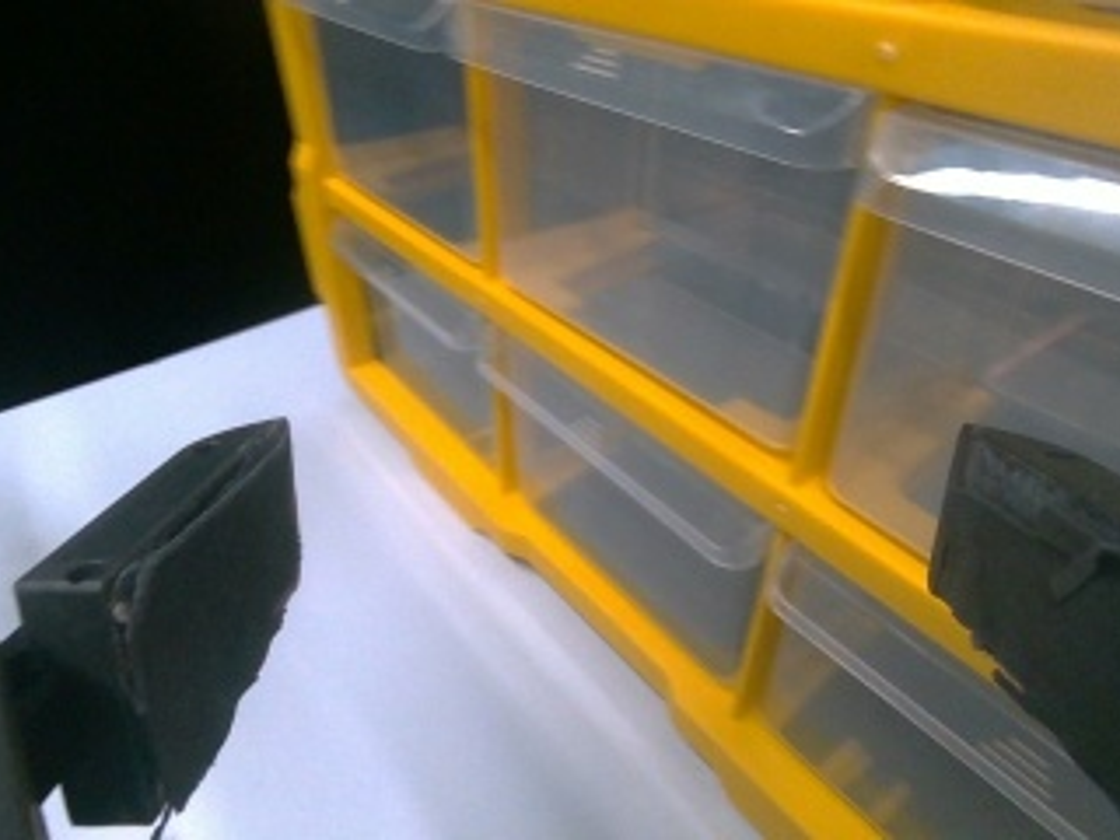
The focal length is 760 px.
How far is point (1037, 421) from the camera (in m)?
0.121
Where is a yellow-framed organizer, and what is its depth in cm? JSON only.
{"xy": [1051, 68], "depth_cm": 9.6}
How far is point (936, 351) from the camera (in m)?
0.130
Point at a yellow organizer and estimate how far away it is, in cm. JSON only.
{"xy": [691, 257], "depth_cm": 17.3}
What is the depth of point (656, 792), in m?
0.234
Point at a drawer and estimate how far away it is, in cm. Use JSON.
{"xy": [649, 551], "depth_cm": 23.7}
